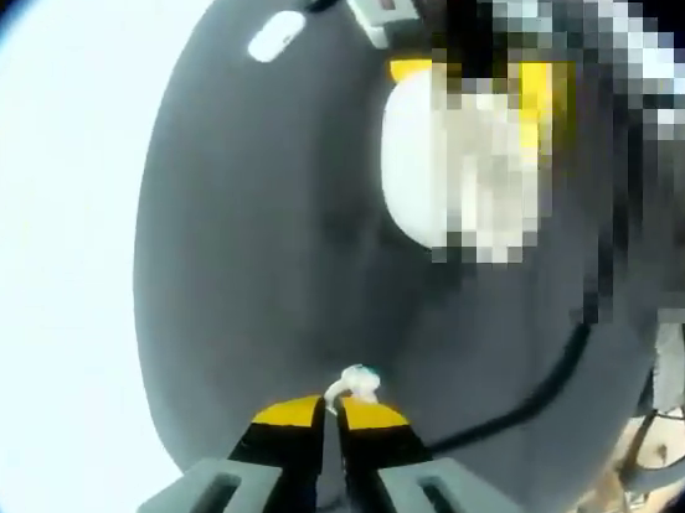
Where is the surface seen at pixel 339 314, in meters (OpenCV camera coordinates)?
(-0.002, 0.031, 0.139)

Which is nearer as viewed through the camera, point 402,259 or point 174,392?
point 402,259

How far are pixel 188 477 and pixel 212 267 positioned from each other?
0.636ft

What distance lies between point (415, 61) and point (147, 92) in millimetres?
602

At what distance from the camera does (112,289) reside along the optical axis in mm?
383

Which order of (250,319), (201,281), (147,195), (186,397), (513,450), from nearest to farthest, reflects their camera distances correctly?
(513,450) → (250,319) → (201,281) → (186,397) → (147,195)

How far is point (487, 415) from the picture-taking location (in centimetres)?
9.3

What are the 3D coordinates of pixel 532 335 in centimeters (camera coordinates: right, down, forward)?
(8.2, 3.1, 8.6)

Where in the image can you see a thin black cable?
[532,409]

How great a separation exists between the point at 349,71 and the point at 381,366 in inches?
6.97

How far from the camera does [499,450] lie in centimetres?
8.5

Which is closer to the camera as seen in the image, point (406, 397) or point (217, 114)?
point (406, 397)

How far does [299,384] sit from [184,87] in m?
0.477

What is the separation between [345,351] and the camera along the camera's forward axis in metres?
0.136

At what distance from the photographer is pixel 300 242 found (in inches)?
6.11

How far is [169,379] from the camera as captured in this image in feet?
0.992

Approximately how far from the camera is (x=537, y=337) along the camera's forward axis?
0.085 metres

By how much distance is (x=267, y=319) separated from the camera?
171 mm
